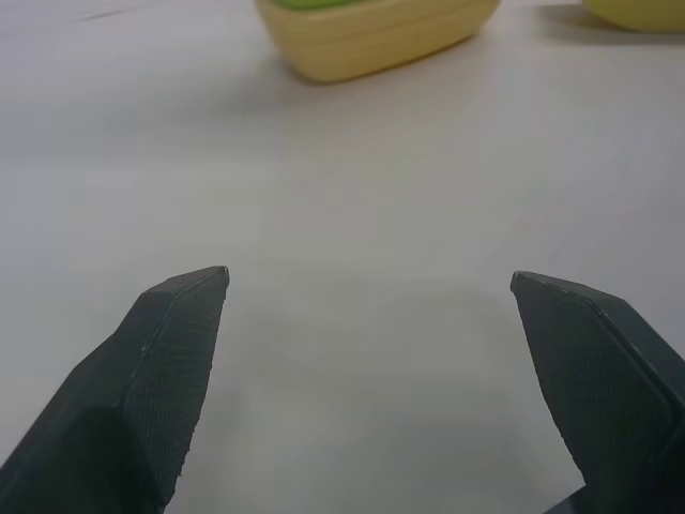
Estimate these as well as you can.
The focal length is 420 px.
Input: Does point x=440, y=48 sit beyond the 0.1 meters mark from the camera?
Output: Yes
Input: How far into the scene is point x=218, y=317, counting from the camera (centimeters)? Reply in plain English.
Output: The camera is separated from point x=218, y=317 by 9.2 centimeters.
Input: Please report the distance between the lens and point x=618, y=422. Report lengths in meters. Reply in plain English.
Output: The camera sees point x=618, y=422 at a depth of 0.064 meters.
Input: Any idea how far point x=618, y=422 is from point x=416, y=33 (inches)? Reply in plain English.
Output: Point x=618, y=422 and point x=416, y=33 sit about 7.9 inches from each other.
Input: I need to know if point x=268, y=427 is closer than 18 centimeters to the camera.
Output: Yes
